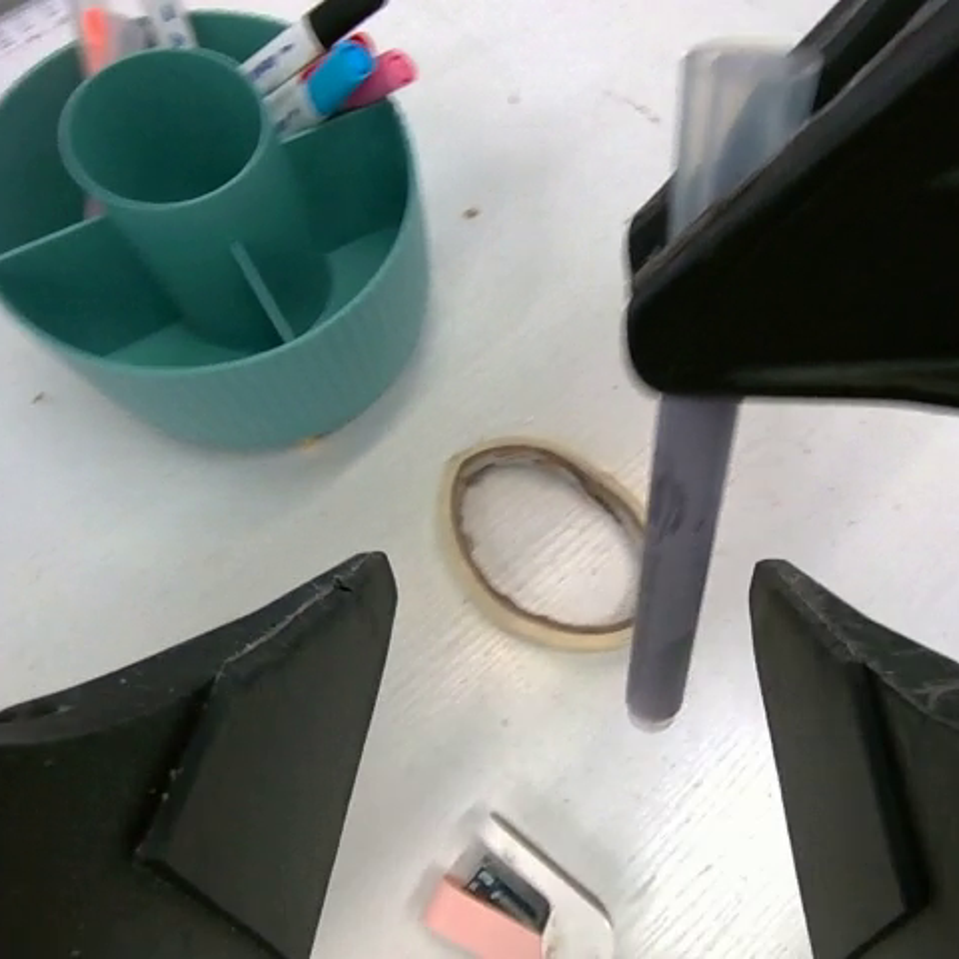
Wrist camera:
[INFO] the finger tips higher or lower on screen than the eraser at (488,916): higher
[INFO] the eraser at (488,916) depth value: 27.1cm
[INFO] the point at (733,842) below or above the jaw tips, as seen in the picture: below
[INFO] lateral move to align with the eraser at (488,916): left: 3.2cm
